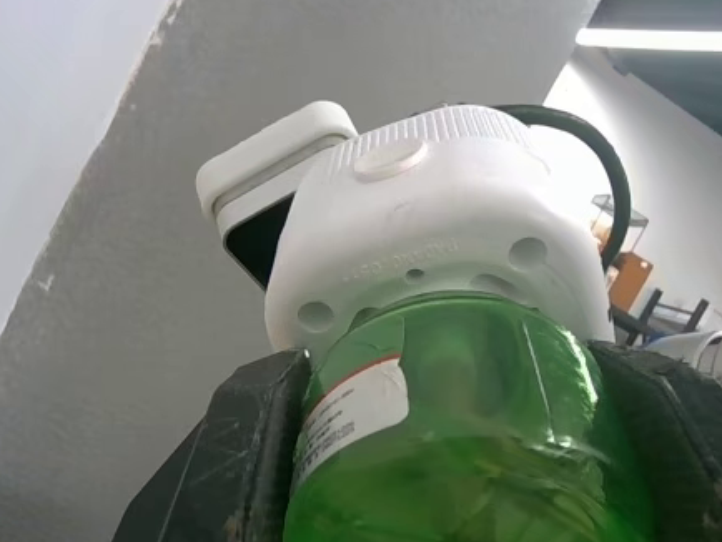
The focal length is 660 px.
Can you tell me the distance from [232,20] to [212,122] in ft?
0.299

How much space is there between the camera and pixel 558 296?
10.0cm

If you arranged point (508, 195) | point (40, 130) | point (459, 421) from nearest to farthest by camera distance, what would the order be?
point (459, 421) → point (508, 195) → point (40, 130)

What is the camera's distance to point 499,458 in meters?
0.067

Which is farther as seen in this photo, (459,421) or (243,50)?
(243,50)

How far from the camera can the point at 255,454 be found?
7.0cm

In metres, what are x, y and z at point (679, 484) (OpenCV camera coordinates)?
(0.033, 0.022, 0.065)

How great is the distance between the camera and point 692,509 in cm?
6.3

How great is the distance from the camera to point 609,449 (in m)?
0.071

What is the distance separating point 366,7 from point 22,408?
1.665 ft

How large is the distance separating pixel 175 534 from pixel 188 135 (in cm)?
59.4

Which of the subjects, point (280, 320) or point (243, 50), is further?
point (243, 50)

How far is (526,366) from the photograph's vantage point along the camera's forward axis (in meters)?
0.077

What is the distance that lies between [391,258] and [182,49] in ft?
1.849

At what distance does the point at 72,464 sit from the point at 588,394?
0.695m

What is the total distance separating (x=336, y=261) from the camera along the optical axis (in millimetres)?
101

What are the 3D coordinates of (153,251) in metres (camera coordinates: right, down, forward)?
(-0.194, -0.018, 0.631)

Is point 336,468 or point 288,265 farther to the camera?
point 288,265

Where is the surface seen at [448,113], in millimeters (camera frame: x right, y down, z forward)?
(15, -28, 117)

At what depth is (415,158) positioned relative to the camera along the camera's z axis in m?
0.104

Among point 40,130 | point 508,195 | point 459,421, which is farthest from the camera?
point 40,130

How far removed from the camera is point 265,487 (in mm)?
69
